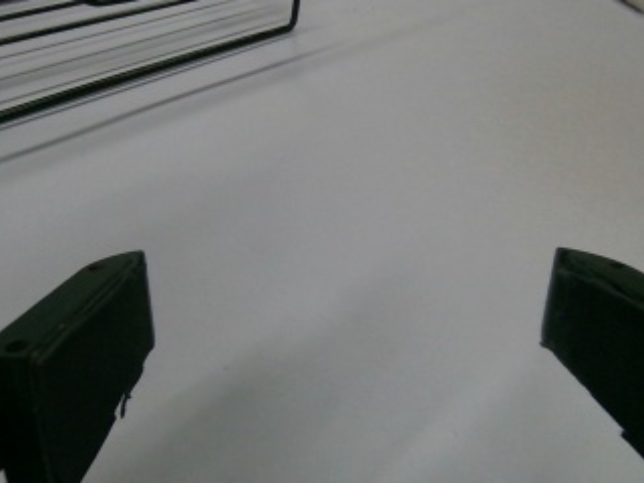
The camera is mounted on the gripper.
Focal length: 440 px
Query: What distance separates pixel <618, 391> from the camera? I need it in mm.
Result: 76 mm.
Query: Is the separation between pixel <612, 256> and the camera under 460 mm? True or false?
Result: True.
Query: From where this photo was taken, how far away is pixel <481, 355>? I need it in mm.
Result: 152 mm.
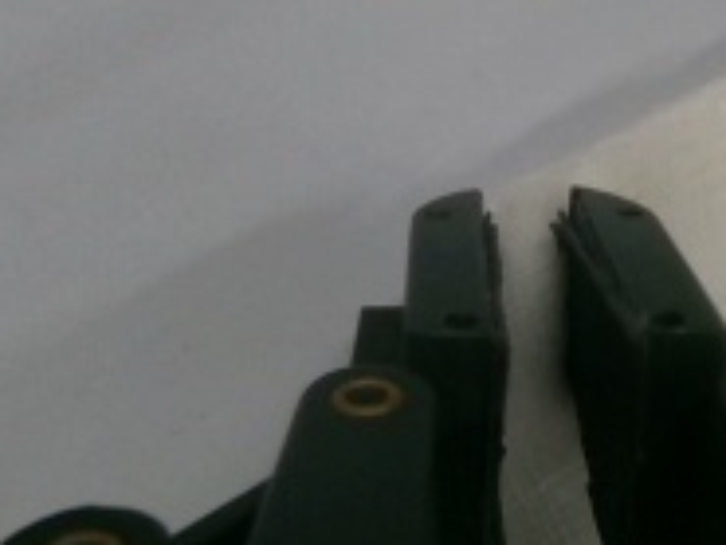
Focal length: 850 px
Query: What distance separates pixel <433, 147> from the camera? I need it in mm.
Result: 127 mm.
Query: Is the separation between pixel <468, 245> and the camera under 40 mm? True or false?
Result: False.
Query: From where this photo was taken, how far away is pixel <653, 460>? I need it in mm.
Result: 71 mm.
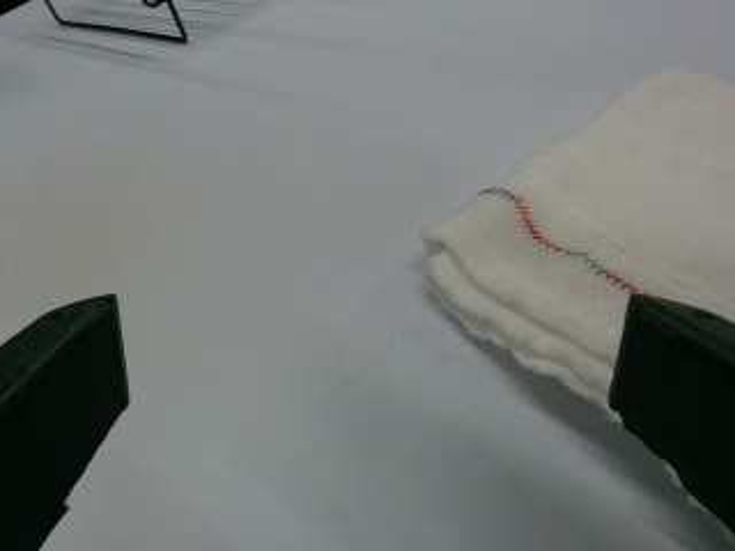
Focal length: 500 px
Query: What distance separates pixel <10, 198> from the camera? I need it in mm.
Result: 262 mm.
Query: Is the separation between pixel <26, 366> and the camera under 150 mm? True or false?
Result: True.
Query: From where this photo was taken, how far away is pixel <708, 251>? I need it in mm.
Result: 169 mm.
